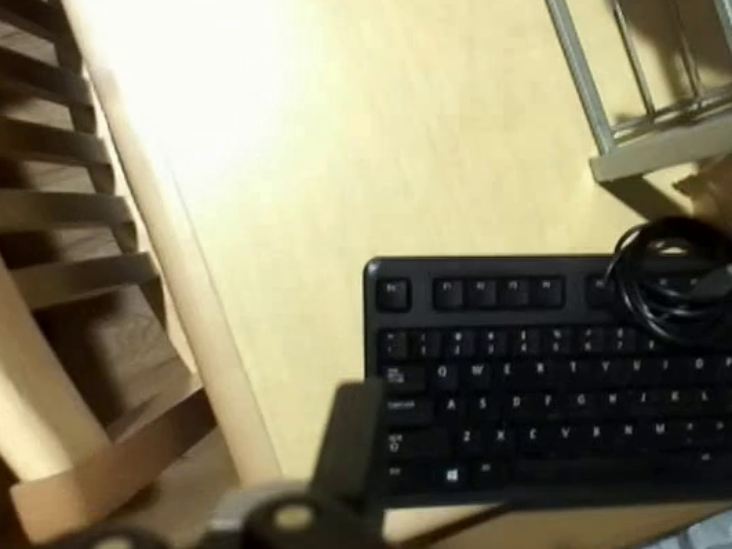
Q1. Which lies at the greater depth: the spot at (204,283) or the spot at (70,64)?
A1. the spot at (70,64)

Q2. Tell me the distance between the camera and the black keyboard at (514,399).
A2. approx. 22.8 inches

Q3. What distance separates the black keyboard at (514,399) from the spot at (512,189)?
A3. approx. 4.9 inches

